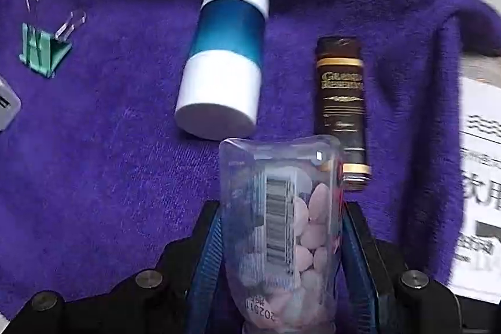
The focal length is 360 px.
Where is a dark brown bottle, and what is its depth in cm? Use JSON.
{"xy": [339, 67], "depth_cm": 17.1}
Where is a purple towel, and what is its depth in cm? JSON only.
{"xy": [92, 179], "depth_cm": 16.2}
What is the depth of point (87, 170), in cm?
16.5
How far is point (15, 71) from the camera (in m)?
0.203
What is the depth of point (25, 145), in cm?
17.5
